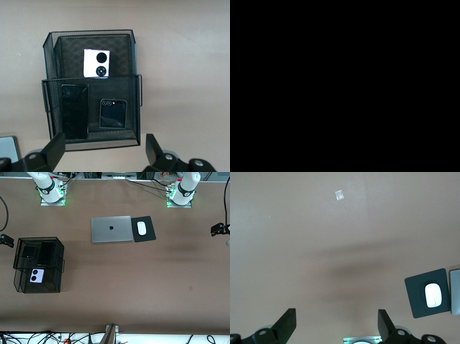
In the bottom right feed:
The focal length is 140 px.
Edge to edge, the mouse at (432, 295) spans 61 millimetres.
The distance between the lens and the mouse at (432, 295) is 567 millimetres.
